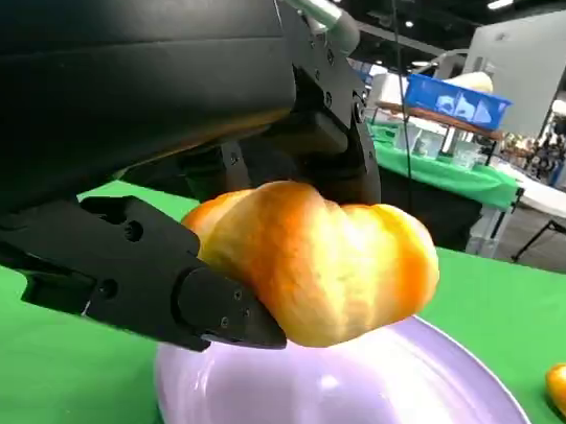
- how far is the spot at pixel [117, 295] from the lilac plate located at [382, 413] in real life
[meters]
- 0.190 meters
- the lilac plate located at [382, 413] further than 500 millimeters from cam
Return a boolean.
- False
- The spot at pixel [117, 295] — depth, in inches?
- 3.3 inches
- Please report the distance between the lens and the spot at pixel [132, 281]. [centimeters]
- 8.7 centimeters
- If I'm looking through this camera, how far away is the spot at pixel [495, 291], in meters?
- 0.457 meters
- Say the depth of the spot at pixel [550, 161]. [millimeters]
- 4447 millimeters
